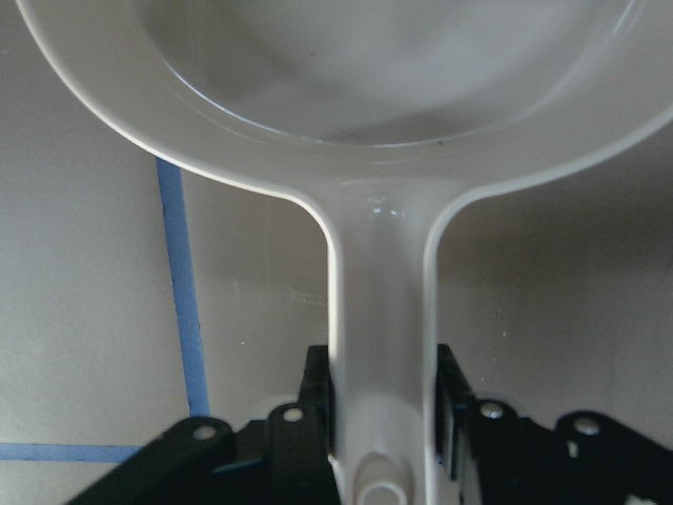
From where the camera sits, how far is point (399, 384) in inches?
5.62

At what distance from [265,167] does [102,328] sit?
120 millimetres

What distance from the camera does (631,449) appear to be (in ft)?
0.31

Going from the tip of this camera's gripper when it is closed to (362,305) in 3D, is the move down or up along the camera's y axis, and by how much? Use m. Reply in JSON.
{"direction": "up", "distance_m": 0.023}

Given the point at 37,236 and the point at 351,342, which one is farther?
the point at 37,236

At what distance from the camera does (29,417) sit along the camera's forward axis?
23.7 cm

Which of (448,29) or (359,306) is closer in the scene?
(359,306)

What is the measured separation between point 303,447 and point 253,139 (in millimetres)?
131

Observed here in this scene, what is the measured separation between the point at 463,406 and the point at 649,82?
12.2cm

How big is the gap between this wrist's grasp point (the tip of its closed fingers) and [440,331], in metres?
0.06

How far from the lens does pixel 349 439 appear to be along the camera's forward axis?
14.1 cm

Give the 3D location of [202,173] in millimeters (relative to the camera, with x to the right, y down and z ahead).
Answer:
(-43, -24, 148)

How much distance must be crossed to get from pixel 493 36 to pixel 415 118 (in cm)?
4.1

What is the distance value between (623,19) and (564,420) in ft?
0.50

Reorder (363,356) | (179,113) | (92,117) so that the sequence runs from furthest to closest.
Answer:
(92,117), (179,113), (363,356)

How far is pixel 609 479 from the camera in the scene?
92 millimetres

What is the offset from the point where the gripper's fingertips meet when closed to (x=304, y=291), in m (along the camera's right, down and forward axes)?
(-0.029, -0.021, 0.054)

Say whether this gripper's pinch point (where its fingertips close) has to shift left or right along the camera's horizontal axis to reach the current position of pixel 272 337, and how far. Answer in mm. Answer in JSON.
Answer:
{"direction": "left", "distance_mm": 44}

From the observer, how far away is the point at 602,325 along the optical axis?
21.1 centimetres

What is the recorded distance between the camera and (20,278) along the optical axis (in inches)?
8.61

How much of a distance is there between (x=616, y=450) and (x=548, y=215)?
122 mm

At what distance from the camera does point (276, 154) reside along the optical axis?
18.9 cm

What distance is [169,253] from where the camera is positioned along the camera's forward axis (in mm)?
212

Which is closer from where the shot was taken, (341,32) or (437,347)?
(437,347)

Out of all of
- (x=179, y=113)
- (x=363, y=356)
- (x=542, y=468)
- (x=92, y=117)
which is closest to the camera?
(x=542, y=468)

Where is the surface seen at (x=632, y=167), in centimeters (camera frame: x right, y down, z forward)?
(11.3, -3.3, 19.3)

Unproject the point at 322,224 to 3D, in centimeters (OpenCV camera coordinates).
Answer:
(-0.7, -0.8, 14.6)
